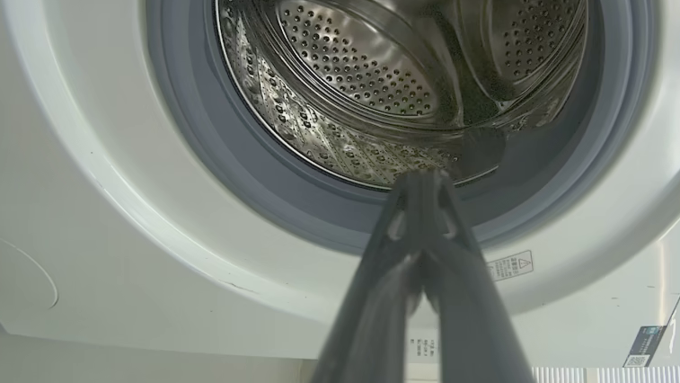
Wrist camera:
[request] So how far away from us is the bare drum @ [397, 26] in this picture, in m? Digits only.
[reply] 0.666
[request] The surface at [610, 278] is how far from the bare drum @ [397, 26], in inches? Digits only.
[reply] 18.9
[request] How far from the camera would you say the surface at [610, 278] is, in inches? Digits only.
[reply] 13.7
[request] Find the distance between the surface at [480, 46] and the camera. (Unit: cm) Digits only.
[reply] 65.5
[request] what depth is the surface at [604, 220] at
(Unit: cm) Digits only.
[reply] 33.6
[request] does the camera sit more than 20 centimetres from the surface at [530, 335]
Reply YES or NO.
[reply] YES
